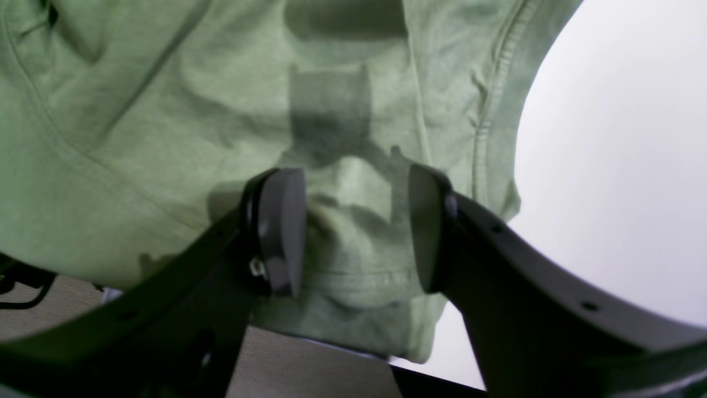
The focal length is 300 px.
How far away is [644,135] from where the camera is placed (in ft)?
0.754

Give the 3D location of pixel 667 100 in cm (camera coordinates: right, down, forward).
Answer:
(24.0, -7.5, 22.7)

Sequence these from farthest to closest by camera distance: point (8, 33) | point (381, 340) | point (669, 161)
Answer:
point (669, 161)
point (381, 340)
point (8, 33)

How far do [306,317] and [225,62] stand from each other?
13.7 centimetres

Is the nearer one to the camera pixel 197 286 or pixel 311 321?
pixel 197 286

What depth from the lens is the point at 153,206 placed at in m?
0.143

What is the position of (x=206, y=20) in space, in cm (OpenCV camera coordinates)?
(-6.3, -7.7, 12.9)

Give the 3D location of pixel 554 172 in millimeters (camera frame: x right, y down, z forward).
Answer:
(141, -19, 212)

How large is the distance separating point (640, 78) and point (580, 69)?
0.200ft

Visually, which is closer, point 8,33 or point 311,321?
point 8,33

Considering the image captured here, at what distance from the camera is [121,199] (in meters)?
0.140

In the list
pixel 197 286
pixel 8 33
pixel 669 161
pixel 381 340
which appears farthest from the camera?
pixel 669 161

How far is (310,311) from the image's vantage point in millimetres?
172

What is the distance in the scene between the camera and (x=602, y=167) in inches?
8.89

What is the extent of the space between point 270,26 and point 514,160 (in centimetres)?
15.8

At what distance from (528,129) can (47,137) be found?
254 mm

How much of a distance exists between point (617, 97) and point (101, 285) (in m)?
0.338

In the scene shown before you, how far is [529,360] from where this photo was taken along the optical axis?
60 millimetres

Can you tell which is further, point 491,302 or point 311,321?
point 311,321

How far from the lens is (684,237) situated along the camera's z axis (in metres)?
0.278

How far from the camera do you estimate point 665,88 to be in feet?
0.733

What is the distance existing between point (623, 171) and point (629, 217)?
4.6cm

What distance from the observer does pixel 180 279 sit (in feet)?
0.212
